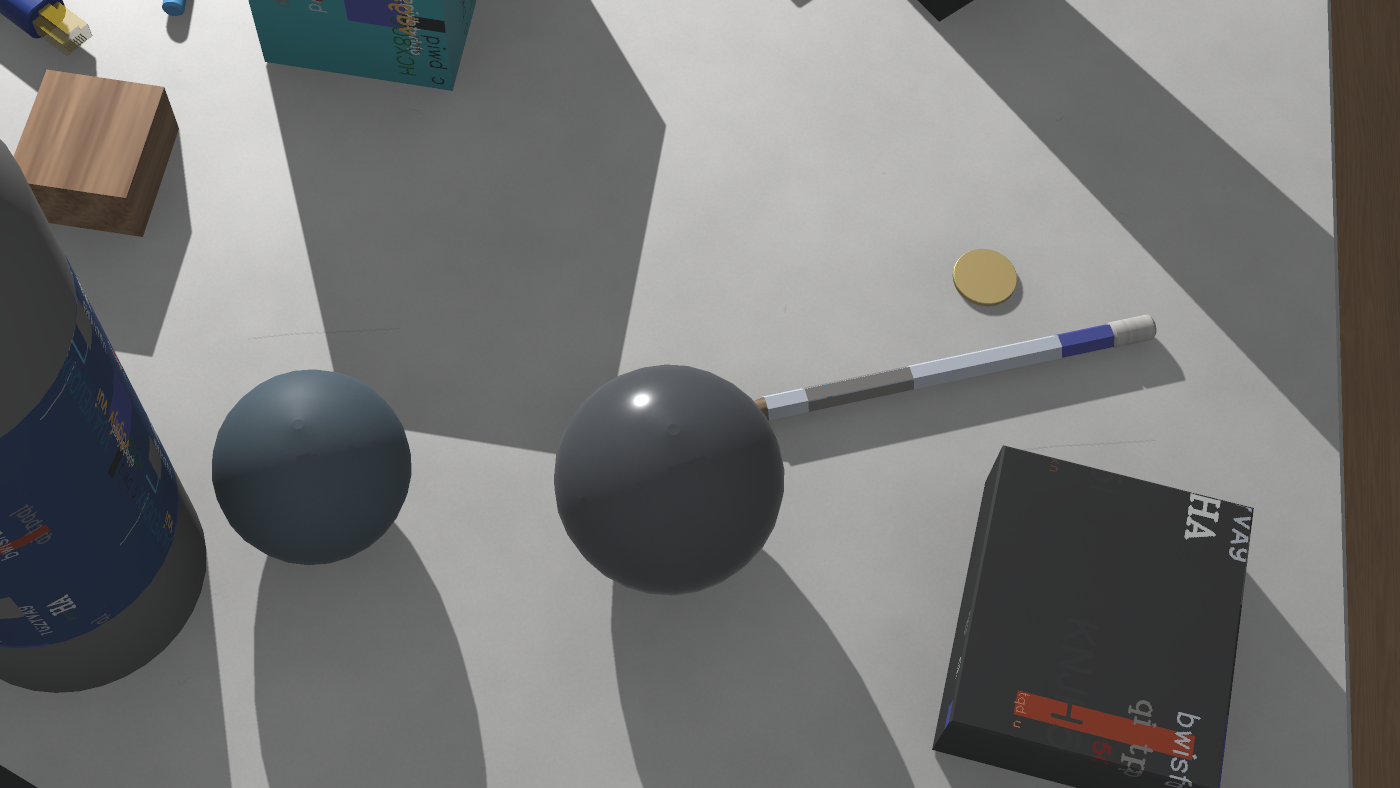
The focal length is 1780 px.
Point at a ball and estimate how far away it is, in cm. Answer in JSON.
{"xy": [669, 479], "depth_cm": 48.4}
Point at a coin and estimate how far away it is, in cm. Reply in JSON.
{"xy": [984, 277], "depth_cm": 59.0}
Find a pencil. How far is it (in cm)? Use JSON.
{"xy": [958, 367], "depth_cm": 56.8}
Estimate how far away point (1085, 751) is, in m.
0.492
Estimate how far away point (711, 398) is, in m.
0.497
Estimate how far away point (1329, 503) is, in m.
0.562
